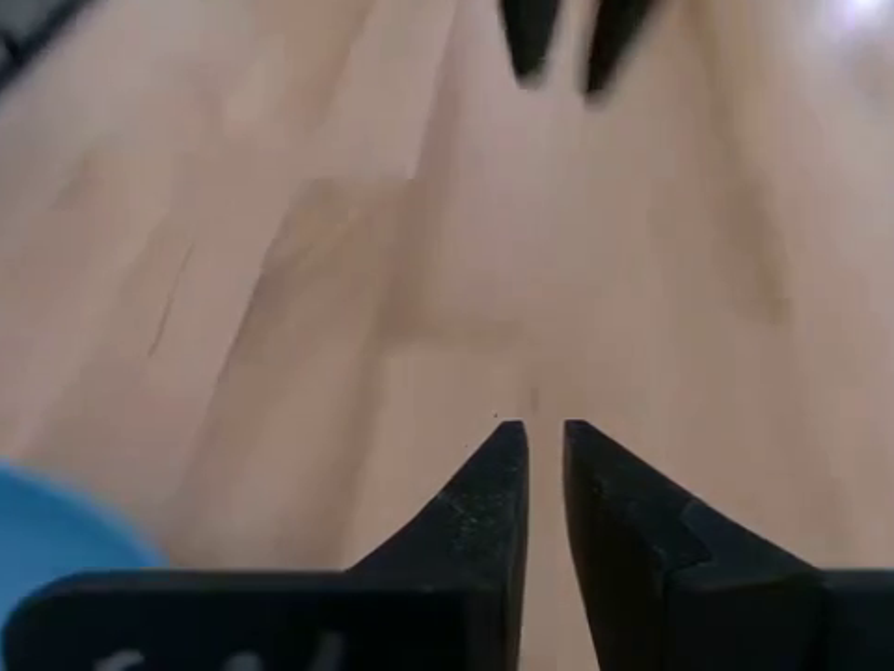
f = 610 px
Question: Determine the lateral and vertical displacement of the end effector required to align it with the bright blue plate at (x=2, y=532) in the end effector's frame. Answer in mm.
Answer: Move the gripper 128 mm left and 37 mm down.

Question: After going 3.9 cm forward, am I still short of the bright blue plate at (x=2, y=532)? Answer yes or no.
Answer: no

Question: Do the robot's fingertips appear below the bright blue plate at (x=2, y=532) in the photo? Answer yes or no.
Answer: No.

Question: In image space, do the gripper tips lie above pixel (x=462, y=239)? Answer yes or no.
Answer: No.

